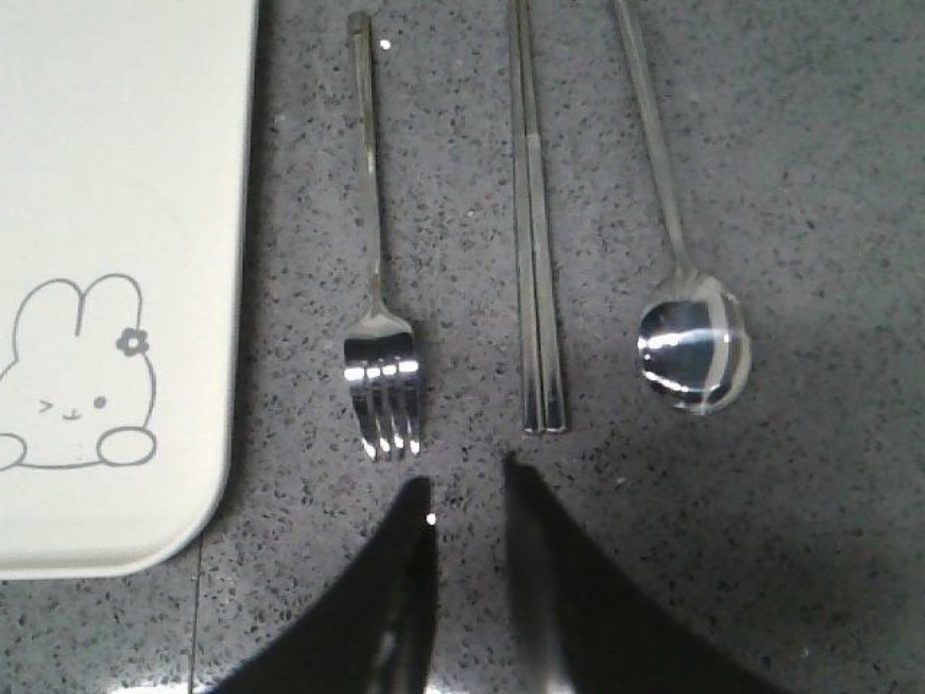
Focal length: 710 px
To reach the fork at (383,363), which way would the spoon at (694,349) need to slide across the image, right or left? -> Left
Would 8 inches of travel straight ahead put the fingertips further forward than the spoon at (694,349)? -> Yes
